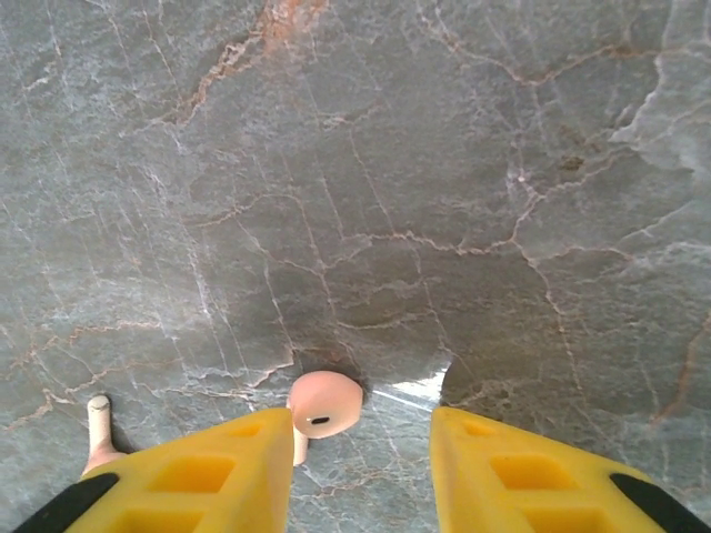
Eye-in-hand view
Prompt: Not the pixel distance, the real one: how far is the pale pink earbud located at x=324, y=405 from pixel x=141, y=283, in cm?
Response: 6.1 cm

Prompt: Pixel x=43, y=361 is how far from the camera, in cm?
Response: 14.6 cm

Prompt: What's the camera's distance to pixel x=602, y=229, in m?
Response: 0.073 m

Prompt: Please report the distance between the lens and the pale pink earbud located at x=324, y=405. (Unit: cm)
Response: 9.6 cm

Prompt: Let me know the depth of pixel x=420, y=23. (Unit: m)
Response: 0.074 m

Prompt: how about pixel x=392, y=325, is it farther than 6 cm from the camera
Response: yes

